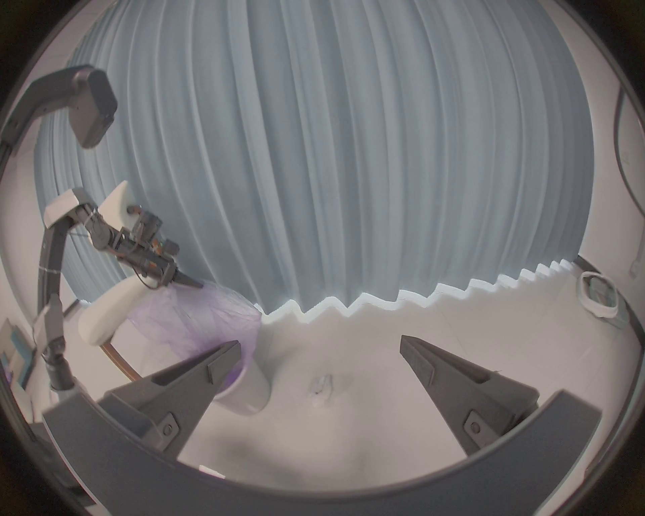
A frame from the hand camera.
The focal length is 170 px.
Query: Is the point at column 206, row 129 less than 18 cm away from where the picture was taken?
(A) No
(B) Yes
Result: (A)
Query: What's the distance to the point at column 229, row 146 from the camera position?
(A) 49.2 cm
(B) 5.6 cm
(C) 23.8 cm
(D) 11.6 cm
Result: (A)
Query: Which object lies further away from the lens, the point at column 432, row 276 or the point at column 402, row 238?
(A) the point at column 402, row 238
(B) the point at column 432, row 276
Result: (B)
